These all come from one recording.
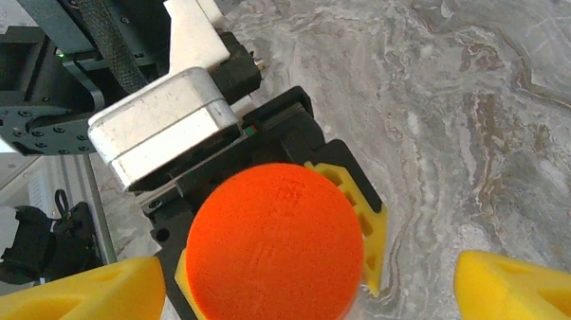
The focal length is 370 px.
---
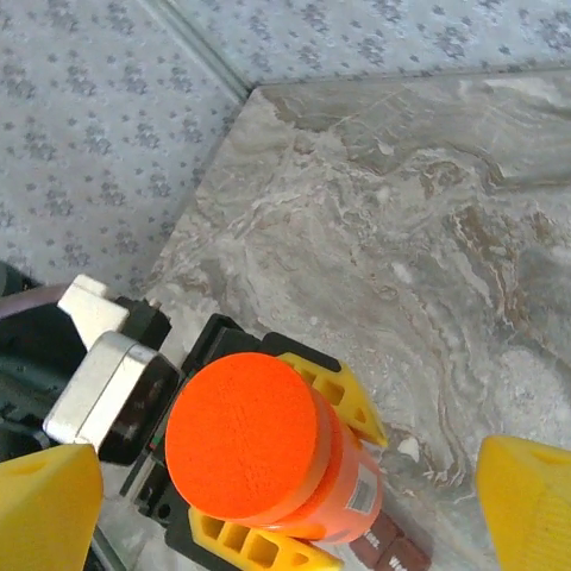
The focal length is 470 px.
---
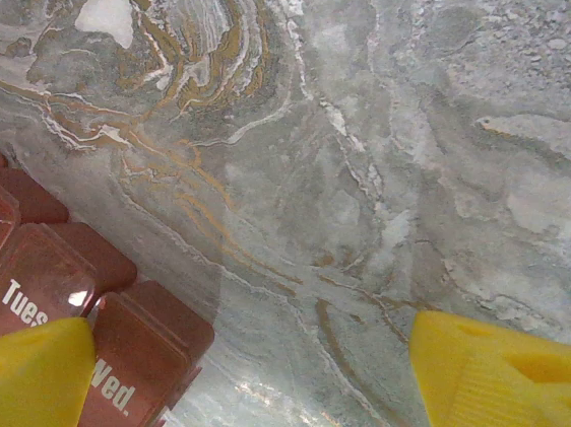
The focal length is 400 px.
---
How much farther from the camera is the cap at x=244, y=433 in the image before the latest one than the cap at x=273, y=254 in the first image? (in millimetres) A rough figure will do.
36 mm
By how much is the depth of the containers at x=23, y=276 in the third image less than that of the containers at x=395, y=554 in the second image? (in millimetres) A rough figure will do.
269 mm
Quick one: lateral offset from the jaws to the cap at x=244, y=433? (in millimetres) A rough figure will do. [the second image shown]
12 mm left
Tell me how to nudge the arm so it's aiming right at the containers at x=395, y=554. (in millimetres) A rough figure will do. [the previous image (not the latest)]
89 mm right and 279 mm down
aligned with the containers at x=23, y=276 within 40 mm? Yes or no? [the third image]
no
